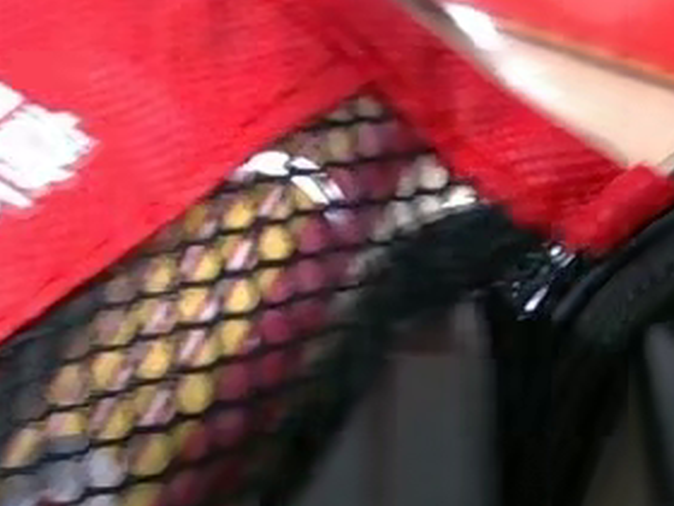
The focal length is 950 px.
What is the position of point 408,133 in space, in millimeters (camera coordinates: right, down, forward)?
(7, -12, 96)

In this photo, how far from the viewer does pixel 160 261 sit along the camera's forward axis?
9.8 cm

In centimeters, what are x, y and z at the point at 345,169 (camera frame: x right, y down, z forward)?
(0.1, -0.8, 9.6)

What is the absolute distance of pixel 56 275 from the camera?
100 mm

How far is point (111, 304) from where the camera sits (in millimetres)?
97

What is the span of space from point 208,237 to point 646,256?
0.141 feet

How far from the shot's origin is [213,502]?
88mm

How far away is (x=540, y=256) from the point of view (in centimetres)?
8.8

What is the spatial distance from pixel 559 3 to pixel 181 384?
0.184ft

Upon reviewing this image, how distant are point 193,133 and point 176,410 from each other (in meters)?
0.029

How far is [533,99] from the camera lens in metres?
0.099

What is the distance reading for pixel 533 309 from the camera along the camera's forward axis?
0.086 metres

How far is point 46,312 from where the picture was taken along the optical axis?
0.326 feet

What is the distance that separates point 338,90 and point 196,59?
1.7cm

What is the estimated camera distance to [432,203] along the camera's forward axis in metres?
0.093

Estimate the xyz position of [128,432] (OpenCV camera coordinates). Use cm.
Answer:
(-1.9, 1.7, 9.2)

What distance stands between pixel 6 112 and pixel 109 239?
0.024 metres

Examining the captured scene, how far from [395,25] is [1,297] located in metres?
0.049
